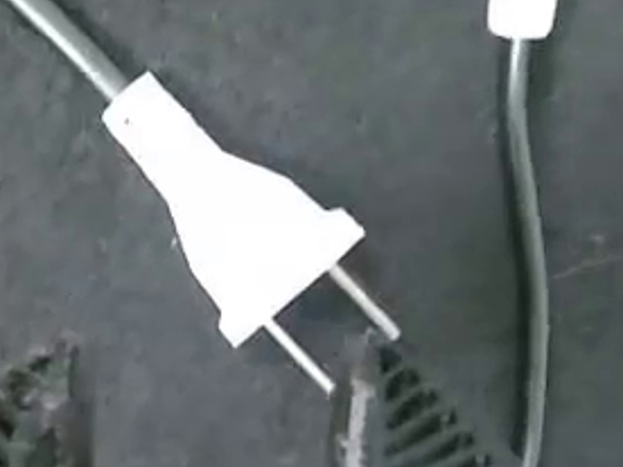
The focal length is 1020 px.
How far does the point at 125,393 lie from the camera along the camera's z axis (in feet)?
0.523

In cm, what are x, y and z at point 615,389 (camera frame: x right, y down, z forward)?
(4.6, 2.4, 16.6)

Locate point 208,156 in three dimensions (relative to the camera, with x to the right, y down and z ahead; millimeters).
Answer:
(-15, -11, 148)

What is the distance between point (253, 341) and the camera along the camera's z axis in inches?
6.28

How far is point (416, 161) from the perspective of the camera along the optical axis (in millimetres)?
156

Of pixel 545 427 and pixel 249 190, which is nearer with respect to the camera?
pixel 249 190

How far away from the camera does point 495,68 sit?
0.154 m

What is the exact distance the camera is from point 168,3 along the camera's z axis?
148 millimetres

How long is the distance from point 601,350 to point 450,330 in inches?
0.91

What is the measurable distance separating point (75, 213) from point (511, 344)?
0.070 meters

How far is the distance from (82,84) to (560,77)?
0.070m

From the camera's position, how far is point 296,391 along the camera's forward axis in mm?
162

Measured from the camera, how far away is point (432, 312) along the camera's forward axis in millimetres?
161

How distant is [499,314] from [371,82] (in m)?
0.041

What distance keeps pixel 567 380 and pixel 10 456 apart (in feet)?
0.306

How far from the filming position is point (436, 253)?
0.522 feet

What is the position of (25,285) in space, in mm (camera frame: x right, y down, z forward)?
(-44, 8, 154)

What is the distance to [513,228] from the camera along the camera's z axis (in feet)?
0.524
